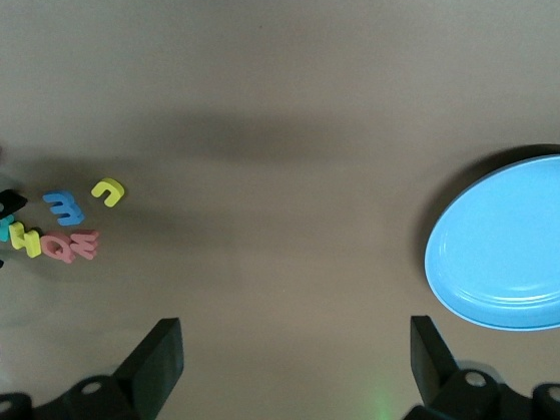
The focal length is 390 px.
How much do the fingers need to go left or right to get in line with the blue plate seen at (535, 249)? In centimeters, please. Right by 20.9 cm
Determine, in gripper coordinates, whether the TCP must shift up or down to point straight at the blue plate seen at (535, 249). Down
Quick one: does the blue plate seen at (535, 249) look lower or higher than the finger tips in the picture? Higher
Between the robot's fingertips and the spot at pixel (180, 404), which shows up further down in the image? The spot at pixel (180, 404)
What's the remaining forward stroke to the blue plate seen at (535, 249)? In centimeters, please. Approx. 18.7 cm
